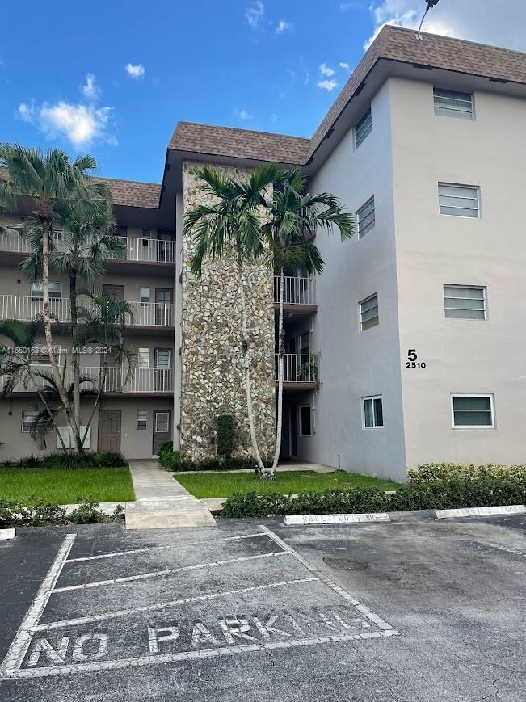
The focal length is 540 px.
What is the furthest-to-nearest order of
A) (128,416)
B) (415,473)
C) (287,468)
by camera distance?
(128,416) > (287,468) > (415,473)

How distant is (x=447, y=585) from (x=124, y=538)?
4697 mm

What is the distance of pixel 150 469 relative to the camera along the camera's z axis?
17969mm

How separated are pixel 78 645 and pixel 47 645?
0.82ft

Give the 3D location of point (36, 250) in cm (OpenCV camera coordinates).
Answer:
(-798, -356, 1895)

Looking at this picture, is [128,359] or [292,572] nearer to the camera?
[292,572]

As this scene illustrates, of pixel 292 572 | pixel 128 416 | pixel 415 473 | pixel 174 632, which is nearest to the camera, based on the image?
pixel 174 632

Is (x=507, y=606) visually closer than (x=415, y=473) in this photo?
Yes

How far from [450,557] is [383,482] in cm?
665

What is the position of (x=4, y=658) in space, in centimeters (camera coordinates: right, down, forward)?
(-199, 237, 413)

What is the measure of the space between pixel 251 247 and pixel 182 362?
6.16m

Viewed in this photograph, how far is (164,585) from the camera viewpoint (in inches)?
233

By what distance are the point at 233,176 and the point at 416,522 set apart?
14.0m

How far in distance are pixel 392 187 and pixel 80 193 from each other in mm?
9847

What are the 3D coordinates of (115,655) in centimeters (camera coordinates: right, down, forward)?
(-115, 237, 418)

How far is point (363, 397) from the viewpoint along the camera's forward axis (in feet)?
52.2

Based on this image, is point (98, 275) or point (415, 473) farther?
point (98, 275)

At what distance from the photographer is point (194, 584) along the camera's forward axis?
5.95 m

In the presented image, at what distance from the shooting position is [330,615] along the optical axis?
5.03 meters

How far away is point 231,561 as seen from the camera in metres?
6.90

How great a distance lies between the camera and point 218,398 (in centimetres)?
1820

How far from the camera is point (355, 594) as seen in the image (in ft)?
18.5

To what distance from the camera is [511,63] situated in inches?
600
